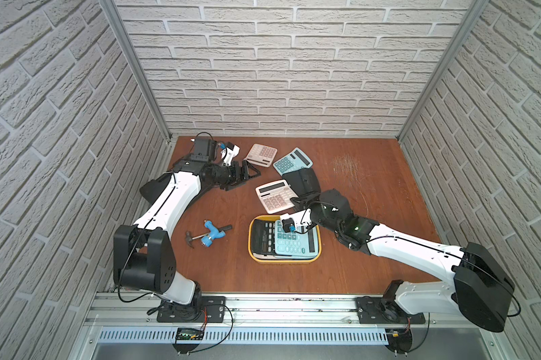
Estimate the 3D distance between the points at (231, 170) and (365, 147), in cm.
76.6
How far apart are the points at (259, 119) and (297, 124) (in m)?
0.192
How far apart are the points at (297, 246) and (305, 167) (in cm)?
36.7
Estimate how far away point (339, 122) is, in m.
1.209
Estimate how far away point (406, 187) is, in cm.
104.7
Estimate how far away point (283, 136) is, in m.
1.238
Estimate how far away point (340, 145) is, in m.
1.199
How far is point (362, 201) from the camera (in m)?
1.002
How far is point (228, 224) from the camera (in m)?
0.938
